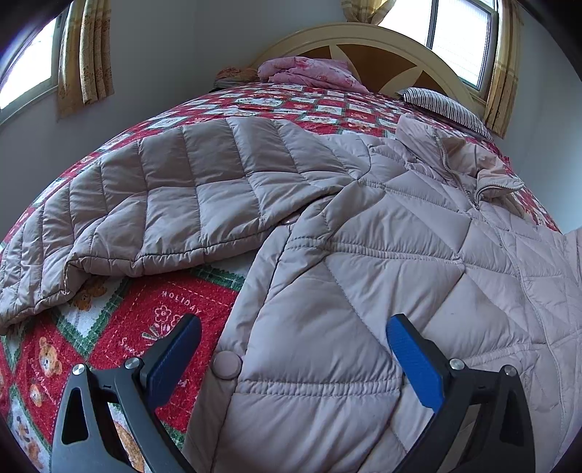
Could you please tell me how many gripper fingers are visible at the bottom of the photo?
Two gripper fingers
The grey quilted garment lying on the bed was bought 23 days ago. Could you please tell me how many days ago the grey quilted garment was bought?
The grey quilted garment was bought 23 days ago.
Next: the snap button at 227,365 or the striped pillow at 443,105, which is closer to the camera?
The snap button is closest.
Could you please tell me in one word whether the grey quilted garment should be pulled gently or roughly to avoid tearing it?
Gently
Depth reading at the pink folded blanket at 309,73?
90.3 cm.
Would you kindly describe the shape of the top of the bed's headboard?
A curved arch
